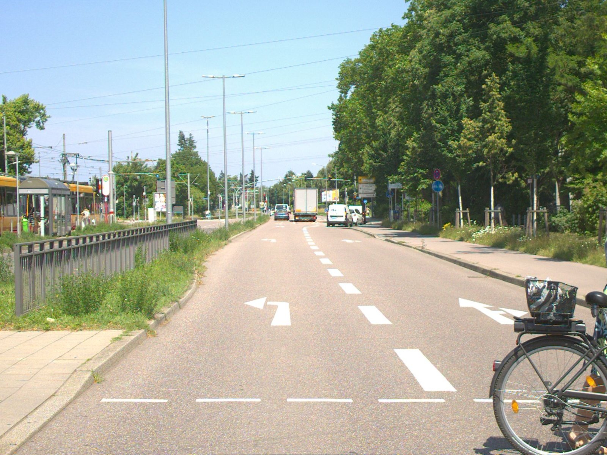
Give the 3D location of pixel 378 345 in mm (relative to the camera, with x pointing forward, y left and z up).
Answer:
(14033, -814, -1267)

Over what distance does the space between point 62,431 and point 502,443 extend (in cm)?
296

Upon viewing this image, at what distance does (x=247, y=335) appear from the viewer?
1519cm

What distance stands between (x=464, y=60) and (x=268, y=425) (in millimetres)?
52309

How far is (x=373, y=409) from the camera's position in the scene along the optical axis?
963 centimetres

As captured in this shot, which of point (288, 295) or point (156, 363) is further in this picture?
point (288, 295)

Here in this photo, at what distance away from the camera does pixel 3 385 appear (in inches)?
406

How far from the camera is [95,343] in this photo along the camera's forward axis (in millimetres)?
13153

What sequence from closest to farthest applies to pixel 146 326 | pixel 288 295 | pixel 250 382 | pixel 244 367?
1. pixel 250 382
2. pixel 244 367
3. pixel 146 326
4. pixel 288 295

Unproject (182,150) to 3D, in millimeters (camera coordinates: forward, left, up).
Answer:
(41893, 3904, 2466)

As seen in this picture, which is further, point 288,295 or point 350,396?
point 288,295

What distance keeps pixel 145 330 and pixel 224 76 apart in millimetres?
57328

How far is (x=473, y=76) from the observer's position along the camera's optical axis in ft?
193

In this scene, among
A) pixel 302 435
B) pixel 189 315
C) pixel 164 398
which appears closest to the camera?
pixel 302 435

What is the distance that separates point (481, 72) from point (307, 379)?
48975mm

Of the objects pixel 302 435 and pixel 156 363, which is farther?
pixel 156 363

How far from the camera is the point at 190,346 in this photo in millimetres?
13885

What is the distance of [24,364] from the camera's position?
453 inches

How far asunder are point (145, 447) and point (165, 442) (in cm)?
22

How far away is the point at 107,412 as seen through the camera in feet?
31.0

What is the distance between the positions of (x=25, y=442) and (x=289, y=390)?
115 inches

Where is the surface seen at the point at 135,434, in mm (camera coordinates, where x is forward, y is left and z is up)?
(8595, 1113, -1358)

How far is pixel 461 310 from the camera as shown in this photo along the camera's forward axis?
1886 centimetres
